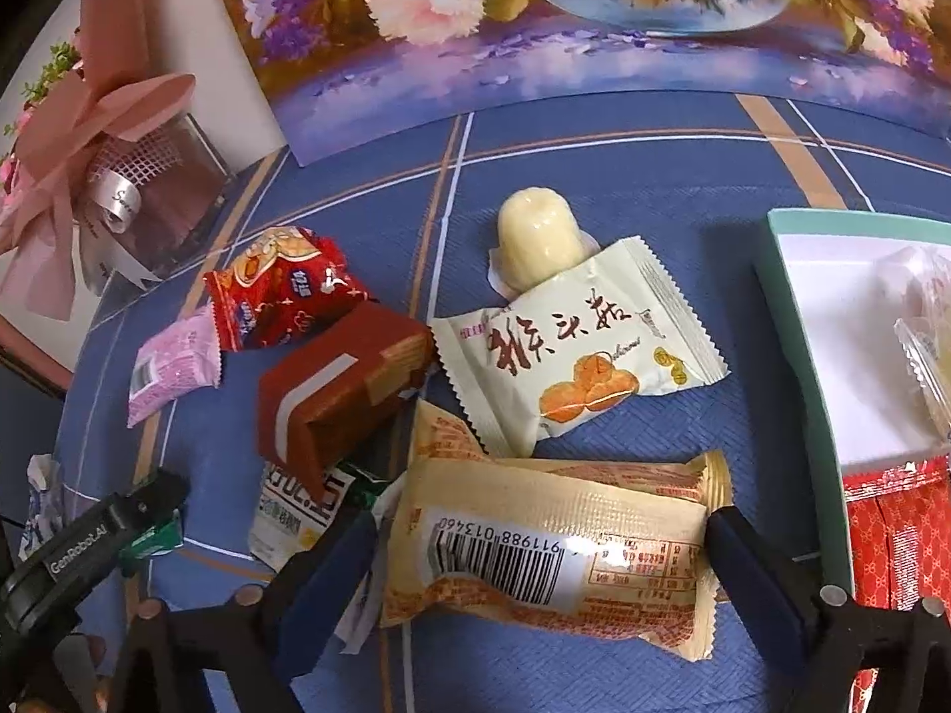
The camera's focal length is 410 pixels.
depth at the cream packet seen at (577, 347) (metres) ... 0.13
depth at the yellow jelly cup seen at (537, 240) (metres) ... 0.14
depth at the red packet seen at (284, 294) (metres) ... 0.16
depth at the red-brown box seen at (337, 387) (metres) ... 0.12
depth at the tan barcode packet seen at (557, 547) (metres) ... 0.09
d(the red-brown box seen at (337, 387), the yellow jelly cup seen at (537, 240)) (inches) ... 3
